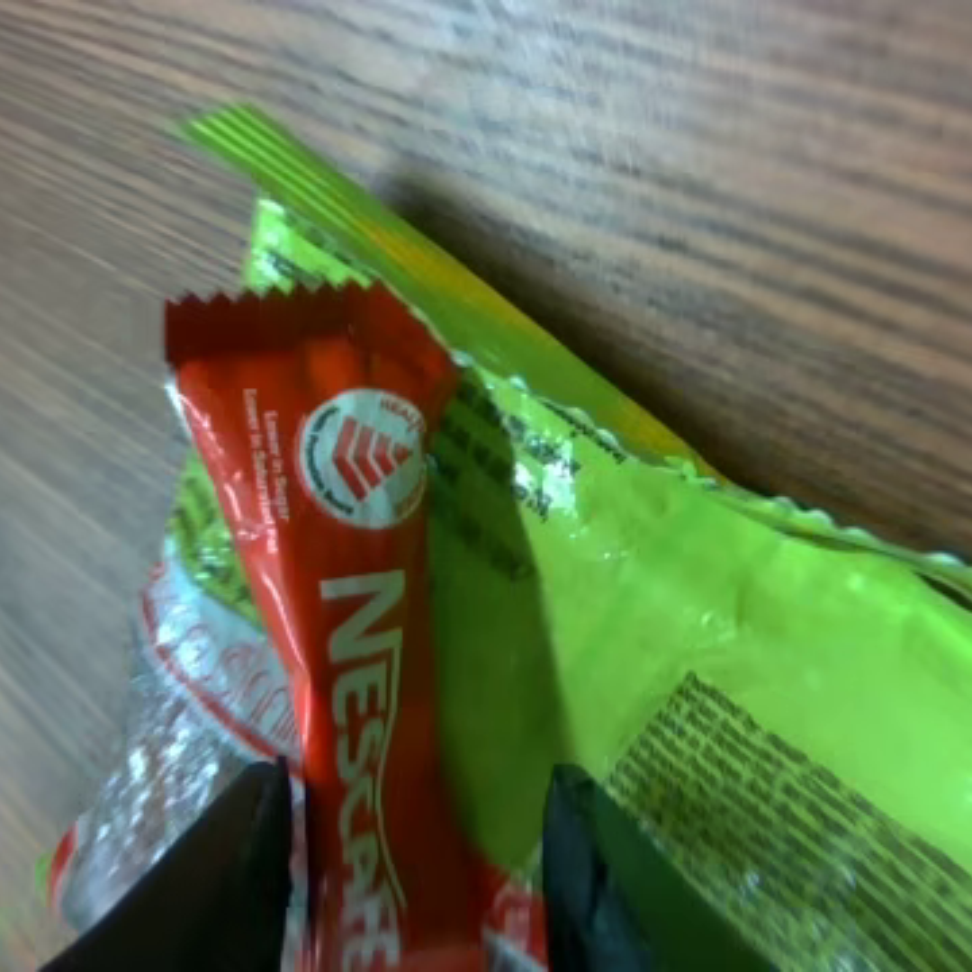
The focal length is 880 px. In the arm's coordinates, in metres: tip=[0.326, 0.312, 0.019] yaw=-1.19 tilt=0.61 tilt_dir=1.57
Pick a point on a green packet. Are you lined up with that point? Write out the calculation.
Green packet: pixel (949, 770)
Where the gripper would land if lowered vertically: (461, 765)
Error right in the picture ≈ 0.048 m
Error up in the picture ≈ 0.011 m
Picture right, in the arm's axes = (cos(yaw), sin(yaw)) = (cos(-1.19), sin(-1.19)) = (0.372, -0.928)
Picture up, in the arm's axes = (-sin(yaw), cos(yaw)) = (0.928, 0.372)
Move = error right · picture right + error up · picture up = 0.048 · (0.372, -0.928) + 0.011 · (0.928, 0.372) = (0.028, -0.040) m
New position = tip + move = (0.326, 0.312) + (0.028, -0.040) = (0.354, 0.272) m
Length of the move = √(0.028² + (-0.040)²) = 0.049 m
Lined up (within 0.02 m)? 0.049 ≥ 0.02, so no
